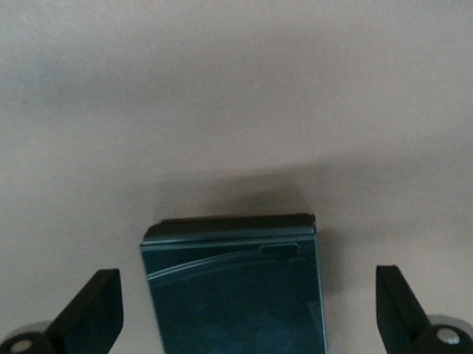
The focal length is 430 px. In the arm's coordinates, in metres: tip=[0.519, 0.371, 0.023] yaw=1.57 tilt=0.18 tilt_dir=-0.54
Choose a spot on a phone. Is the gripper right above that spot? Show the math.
Phone: at (236, 300)
Where the gripper would land: (250, 268)
Offset right in the image ≈ -0.006 m
Offset up in the image ≈ -0.015 m
Image right, in the arm's axes = (cos(yaw), sin(yaw)) = (cos(1.57), sin(1.57)) = (0.001, 1.000)
Image up, in the arm's axes = (-sin(yaw), cos(yaw)) = (-1.000, 0.001)
Move = offset right × image right + offset up × image up = -0.006 × (0.001, 1.000) + (-0.015) × (-1.000, 0.001) = (0.015, -0.006) m
Goal = tip + move = (0.519, 0.371) + (0.015, -0.006) = (0.534, 0.365) m
Distance to move = √(0.015² + (-0.006)²) = 0.016 m
Lined up (within 0.02 m)? 0.016 < 0.02, so yes
